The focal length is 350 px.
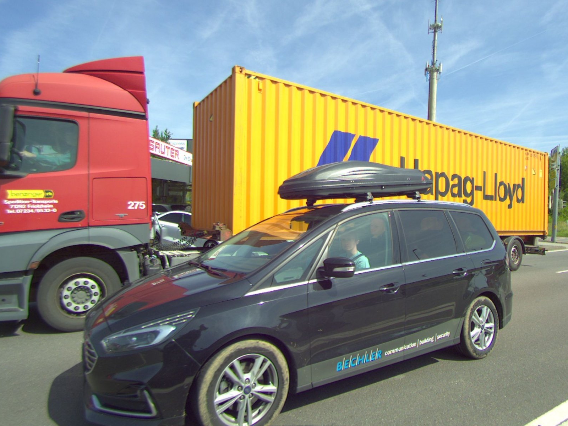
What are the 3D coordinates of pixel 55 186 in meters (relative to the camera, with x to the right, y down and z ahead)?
(-3.04, -0.34, 4.88)

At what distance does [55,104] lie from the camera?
5054 millimetres

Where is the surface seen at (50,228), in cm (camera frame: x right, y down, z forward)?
(-308, 20, 483)

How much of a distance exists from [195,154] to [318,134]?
8.13 ft

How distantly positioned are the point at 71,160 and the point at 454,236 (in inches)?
194

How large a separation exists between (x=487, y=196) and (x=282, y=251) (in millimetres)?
8569

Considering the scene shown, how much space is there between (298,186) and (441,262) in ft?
11.8

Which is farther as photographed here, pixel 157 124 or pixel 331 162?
pixel 331 162

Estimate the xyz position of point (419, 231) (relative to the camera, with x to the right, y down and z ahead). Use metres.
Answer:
(1.44, 0.19, 3.64)

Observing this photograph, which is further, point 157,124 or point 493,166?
point 493,166

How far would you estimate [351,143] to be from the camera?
7382 mm

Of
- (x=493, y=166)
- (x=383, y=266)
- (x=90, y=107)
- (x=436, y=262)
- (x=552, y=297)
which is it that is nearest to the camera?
(x=383, y=266)

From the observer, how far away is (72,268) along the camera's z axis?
4969 mm

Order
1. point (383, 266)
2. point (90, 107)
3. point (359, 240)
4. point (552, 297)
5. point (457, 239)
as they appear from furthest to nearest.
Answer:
point (552, 297) → point (90, 107) → point (457, 239) → point (359, 240) → point (383, 266)

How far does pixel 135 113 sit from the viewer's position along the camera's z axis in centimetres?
532

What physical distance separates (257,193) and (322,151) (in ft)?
5.04

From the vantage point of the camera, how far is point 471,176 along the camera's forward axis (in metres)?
9.77

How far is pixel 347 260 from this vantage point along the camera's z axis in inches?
170

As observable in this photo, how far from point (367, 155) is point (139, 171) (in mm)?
4618

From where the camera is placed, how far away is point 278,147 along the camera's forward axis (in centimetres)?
653

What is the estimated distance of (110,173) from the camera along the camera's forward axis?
5.38 meters

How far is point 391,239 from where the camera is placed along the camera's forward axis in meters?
3.69

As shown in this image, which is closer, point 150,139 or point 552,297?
point 150,139
